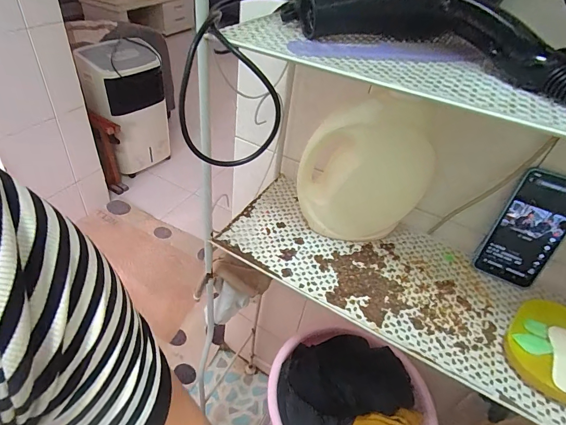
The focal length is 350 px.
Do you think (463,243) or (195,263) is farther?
(195,263)

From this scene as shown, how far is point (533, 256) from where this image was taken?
22.13 inches

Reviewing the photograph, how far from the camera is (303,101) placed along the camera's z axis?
2.170 ft

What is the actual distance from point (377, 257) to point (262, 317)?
745mm

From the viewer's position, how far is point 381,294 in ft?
1.71

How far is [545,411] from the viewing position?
43.7cm

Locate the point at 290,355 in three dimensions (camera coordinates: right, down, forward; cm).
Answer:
(1.4, 33.0, 81.5)

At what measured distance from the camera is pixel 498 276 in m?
0.59

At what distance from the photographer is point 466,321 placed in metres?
0.52

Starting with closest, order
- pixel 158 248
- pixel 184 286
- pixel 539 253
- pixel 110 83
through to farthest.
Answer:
1. pixel 539 253
2. pixel 184 286
3. pixel 158 248
4. pixel 110 83

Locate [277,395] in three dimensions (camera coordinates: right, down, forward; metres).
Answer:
(-0.015, 0.380, 0.737)

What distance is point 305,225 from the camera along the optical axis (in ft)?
2.02

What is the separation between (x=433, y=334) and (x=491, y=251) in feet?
0.60

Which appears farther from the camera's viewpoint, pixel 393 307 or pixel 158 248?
pixel 158 248

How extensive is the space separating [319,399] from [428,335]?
0.34 meters

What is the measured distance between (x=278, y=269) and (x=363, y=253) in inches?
5.85

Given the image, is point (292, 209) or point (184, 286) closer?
point (292, 209)

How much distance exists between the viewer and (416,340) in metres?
0.48

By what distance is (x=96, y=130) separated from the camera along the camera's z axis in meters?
2.11

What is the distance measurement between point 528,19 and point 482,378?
0.45m

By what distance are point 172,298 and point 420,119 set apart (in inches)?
52.78

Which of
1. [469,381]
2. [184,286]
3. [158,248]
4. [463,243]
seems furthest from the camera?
[158,248]

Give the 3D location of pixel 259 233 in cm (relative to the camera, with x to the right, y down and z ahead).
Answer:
(-4.3, 3.5, 58.4)
